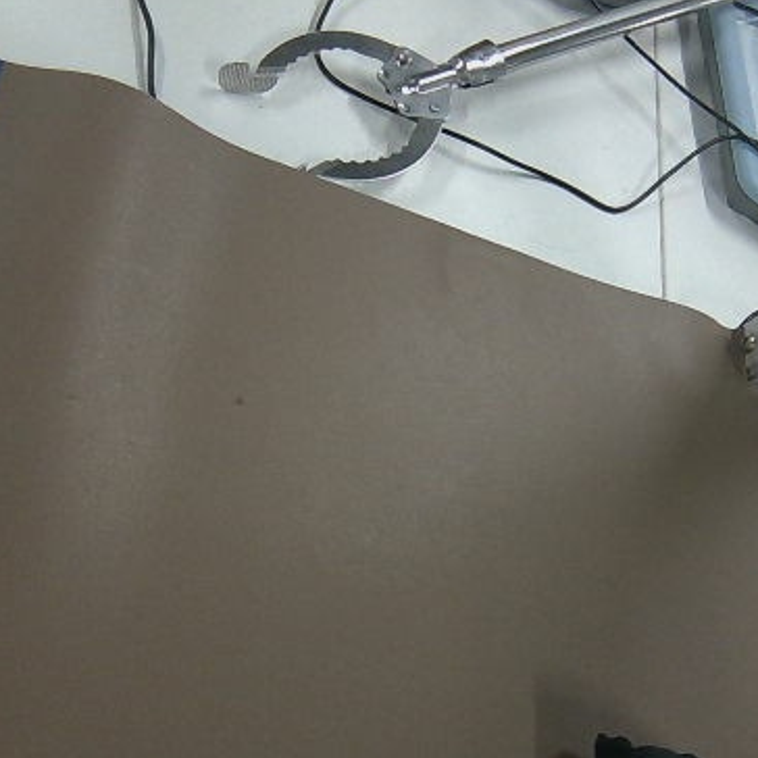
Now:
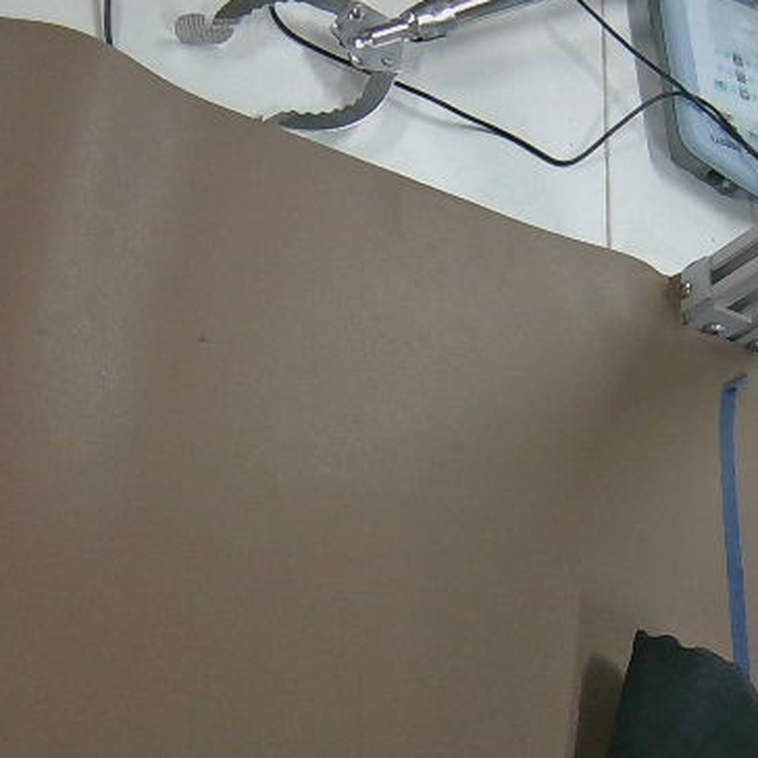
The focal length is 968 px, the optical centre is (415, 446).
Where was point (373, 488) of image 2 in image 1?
[418, 559]
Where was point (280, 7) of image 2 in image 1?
[325, 54]
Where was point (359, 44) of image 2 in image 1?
[405, 91]
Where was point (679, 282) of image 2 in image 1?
[743, 335]
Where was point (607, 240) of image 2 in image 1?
[663, 290]
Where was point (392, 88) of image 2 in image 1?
[439, 135]
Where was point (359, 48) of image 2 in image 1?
[406, 95]
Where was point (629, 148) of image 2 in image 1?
[684, 194]
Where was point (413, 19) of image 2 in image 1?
[461, 65]
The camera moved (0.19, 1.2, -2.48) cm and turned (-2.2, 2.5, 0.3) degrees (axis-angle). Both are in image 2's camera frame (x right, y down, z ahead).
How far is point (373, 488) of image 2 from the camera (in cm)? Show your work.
Match in image 1: (418, 559)
Lens distortion: small
With the camera's turn undone = (418, 559) rotated by (2.2, -2.5, -0.3) degrees = (376, 522)
Disparity in y = 522 - 488 = 34 px
Pixels from centre = 522 - 446 = 76 px
Depth = (focal length * move down - pixels from centre * move ahead) / disparity = (968 * 1.2 - 76 * (-2.48)) / 34 = (1161.6 - (-188.48)) / 34 = 1350.08 / 34 = 39.7 cm
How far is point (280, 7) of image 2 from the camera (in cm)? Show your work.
Match in image 1: (325, 54)
Lens distortion: small
With the camera's turn undone = (325, 54) rotated by (2.2, -2.5, -0.3) degrees = (278, 8)
Disparity in x = 278 - 280 = -2 px, too small to triangulate
Depth by eye: about 60.6 cm
